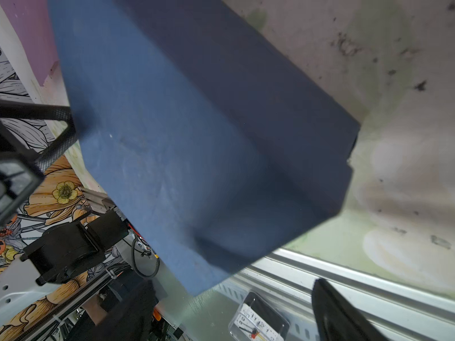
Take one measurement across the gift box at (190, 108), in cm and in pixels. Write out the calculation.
Actual size ≈ 13.6 cm
Edge pixels: (100, 183), (270, 43)
Size in pixels = √((270 - 100)² + (183 - 43)²) = 220 px
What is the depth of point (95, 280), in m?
0.633
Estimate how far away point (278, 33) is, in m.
0.100
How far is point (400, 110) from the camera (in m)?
0.086
